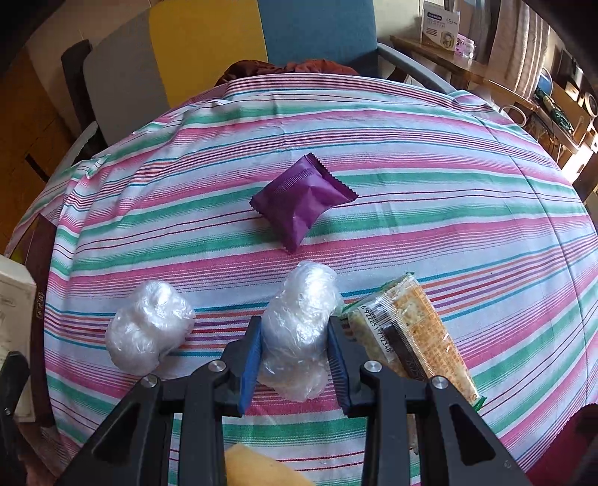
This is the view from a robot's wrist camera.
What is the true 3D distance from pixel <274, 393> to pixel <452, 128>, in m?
0.362 metres.
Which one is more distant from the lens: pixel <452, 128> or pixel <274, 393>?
Pixel <452, 128>.
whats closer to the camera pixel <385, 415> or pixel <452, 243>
Pixel <385, 415>.
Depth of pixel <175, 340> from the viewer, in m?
0.121 metres.
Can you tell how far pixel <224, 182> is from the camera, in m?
0.198 metres.
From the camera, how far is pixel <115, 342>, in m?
0.104 metres.
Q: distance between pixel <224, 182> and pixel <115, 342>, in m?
0.163 metres.
